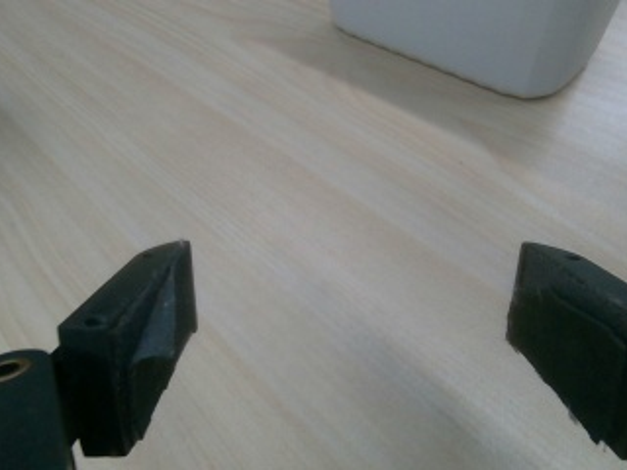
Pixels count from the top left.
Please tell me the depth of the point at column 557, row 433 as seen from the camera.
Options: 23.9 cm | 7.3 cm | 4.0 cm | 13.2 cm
13.2 cm
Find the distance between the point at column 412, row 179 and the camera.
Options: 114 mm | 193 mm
193 mm
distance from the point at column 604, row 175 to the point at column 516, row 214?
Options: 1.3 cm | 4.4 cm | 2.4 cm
4.4 cm
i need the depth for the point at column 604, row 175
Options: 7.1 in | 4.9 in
7.1 in
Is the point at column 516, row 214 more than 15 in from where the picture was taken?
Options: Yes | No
No
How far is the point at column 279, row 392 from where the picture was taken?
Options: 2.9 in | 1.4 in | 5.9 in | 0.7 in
5.9 in
